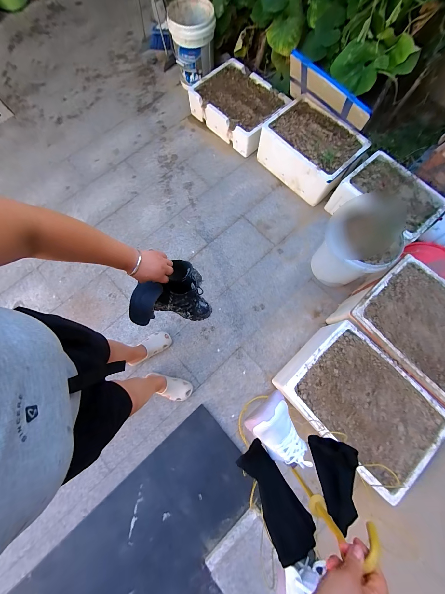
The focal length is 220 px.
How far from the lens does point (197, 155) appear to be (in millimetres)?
1590

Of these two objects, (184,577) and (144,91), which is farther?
(144,91)

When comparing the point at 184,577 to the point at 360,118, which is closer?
the point at 184,577

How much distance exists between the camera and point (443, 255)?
1.286 meters

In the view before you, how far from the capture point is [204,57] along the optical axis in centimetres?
157.1

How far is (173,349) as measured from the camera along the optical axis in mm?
1274

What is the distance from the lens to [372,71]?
4.441 feet

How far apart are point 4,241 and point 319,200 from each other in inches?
63.27

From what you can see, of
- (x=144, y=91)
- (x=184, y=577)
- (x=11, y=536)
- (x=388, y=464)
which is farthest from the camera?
(x=144, y=91)

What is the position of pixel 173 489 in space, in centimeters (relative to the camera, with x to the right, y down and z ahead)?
(-24.9, 97.0, 112.0)

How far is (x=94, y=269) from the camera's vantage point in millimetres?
1385

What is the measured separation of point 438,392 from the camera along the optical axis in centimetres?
94.8

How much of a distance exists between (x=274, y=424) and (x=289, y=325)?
943 millimetres

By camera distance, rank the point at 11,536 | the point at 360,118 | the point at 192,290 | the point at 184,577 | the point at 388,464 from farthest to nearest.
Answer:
the point at 360,118
the point at 184,577
the point at 388,464
the point at 192,290
the point at 11,536

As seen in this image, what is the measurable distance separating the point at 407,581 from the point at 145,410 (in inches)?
45.85

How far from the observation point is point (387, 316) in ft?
3.381

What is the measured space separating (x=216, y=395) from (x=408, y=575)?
89.4cm

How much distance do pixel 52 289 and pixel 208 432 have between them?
4.020 ft

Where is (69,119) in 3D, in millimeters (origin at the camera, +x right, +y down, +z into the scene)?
(-1103, -1276, 1595)

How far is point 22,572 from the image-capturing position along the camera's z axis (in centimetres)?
104.0

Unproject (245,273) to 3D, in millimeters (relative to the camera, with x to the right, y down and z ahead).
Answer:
(141, -147, 1381)

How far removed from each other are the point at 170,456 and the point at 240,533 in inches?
18.72

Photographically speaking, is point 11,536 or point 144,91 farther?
point 144,91
